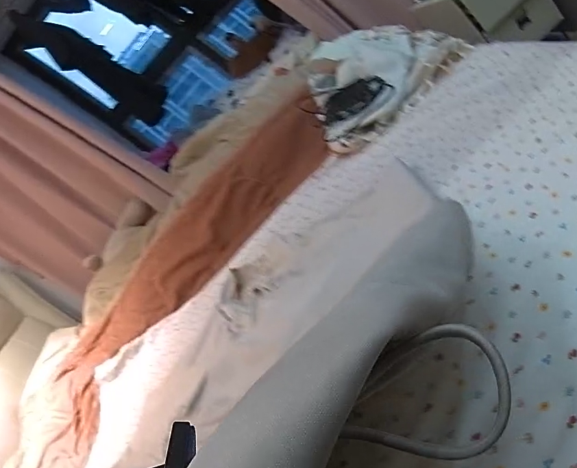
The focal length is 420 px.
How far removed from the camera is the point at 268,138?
1.08 m

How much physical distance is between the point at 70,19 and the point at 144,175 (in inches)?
51.09

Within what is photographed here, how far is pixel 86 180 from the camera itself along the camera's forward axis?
1729 millimetres

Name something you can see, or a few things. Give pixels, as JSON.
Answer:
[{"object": "pale cord", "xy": [501, 384]}, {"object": "beige jacket", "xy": [327, 358]}]

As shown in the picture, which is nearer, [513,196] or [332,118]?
[513,196]

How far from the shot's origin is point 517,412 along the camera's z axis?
238mm

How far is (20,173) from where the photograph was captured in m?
1.66

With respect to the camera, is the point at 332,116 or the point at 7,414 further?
the point at 7,414

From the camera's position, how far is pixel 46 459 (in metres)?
1.03

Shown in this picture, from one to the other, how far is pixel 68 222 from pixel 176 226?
3.075ft

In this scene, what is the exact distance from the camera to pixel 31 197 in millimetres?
1718

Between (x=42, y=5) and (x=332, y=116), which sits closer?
(x=332, y=116)

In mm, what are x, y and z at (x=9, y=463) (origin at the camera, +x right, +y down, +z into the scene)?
(-1030, 825, 1171)

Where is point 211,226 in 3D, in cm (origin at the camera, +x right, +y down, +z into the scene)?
(-20.4, -2.3, 113.1)

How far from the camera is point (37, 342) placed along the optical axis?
6.091ft

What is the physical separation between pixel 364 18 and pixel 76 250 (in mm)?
1681

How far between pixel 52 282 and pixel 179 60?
4.920ft

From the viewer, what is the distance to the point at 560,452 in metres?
0.20
